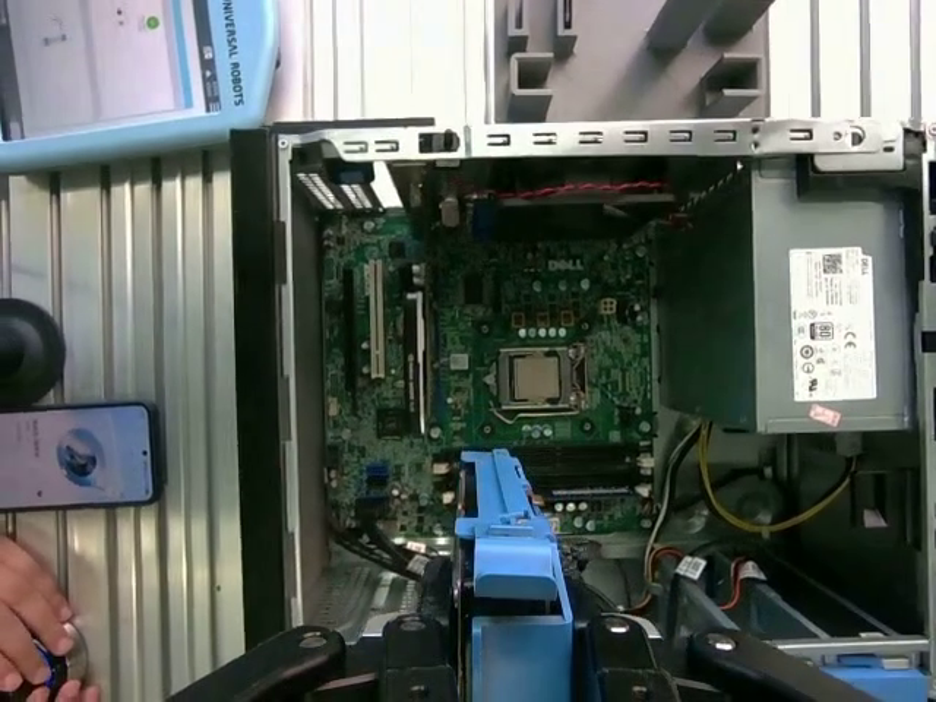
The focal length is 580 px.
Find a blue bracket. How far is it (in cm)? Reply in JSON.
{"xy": [521, 651], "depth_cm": 11.7}
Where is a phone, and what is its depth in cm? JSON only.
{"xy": [73, 457], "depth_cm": 43.5}
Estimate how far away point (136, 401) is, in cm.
43.3
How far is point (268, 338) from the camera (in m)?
0.28
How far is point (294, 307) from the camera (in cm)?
29.2
